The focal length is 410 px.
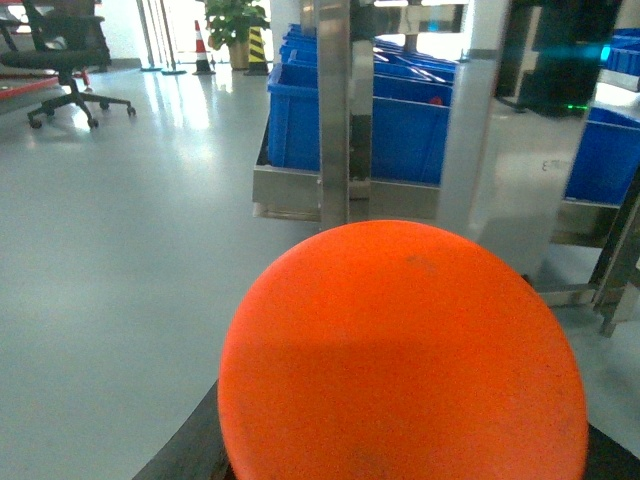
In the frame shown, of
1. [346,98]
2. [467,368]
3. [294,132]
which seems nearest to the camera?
[467,368]

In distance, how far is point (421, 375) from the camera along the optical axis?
0.214ft

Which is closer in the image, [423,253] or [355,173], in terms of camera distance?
[423,253]

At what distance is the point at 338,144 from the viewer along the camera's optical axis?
683mm

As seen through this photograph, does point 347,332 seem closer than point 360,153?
Yes

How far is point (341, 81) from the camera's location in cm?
62.7

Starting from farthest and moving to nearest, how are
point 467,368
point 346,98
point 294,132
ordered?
point 294,132 > point 346,98 > point 467,368

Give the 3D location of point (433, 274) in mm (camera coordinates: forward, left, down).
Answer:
(70, -18, 5)

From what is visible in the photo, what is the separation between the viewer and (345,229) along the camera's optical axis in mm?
73

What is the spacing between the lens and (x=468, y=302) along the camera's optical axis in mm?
69

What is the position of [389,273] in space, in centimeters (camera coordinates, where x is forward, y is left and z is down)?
(7.0, -1.1, 0.4)

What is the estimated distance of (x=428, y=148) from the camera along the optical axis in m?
0.822

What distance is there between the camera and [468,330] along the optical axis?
6.8 cm

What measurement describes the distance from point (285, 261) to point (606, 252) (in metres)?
1.035

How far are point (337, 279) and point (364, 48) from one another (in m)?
0.584

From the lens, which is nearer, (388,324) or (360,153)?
(388,324)

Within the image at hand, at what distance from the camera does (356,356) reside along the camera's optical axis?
6.7cm

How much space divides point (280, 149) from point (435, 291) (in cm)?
77.7

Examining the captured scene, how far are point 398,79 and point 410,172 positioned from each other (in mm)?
361

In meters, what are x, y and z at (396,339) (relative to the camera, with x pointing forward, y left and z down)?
(0.067, -0.012, 0.015)

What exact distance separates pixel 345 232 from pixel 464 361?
0.098ft

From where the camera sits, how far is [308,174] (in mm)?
786
